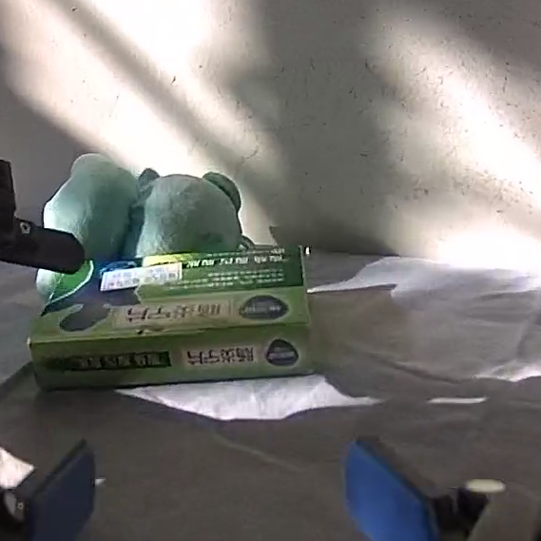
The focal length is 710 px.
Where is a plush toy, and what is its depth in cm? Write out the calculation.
Pixel: (119, 216)
Endpoints: (44, 214), (238, 193)
Apparent size = √((238 - 44)² + (214 - 193)²) = 195 px
Real size ≈ 11.0 cm
Depth = focal length · real size / apparent size = 710 · 11.0 / 195 = 40.1 cm
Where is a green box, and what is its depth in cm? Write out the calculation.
Pixel: (177, 315)
Endpoints: (32, 327), (307, 309)
Apparent size = √((307 - 32)² + (327 - 309)²) = 276 px
Real size ≈ 12.5 cm
Depth = focal length · real size / apparent size = 710 · 12.5 / 276 = 32.2 cm
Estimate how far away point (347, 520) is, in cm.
22.1
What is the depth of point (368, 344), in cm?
31.5
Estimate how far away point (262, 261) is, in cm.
34.7
